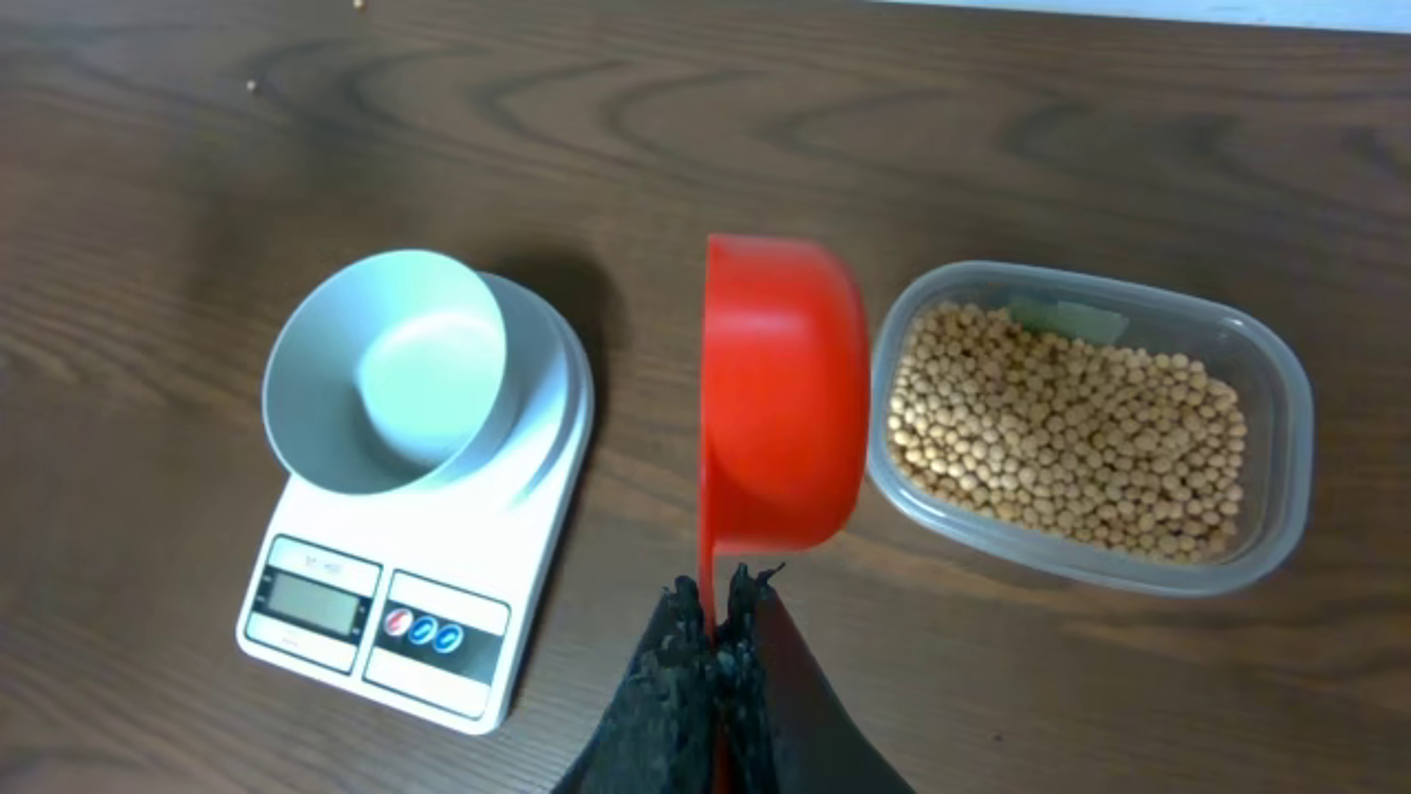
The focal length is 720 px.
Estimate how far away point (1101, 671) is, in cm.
31.1
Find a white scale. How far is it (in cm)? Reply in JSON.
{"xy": [400, 574], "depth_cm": 35.4}
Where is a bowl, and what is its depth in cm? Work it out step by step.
Pixel: (1149, 318)
Opposite edges: (1062, 574), (1120, 282)
Apparent size = sqrt((1120 - 1062)^2 + (574 - 282)^2) = 298 px
True size: about 12.1 cm
Distance = focal length * true size / apparent size = 720 * 12.1 / 298 = 29.2 cm
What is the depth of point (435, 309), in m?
0.365
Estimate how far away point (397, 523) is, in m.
0.360
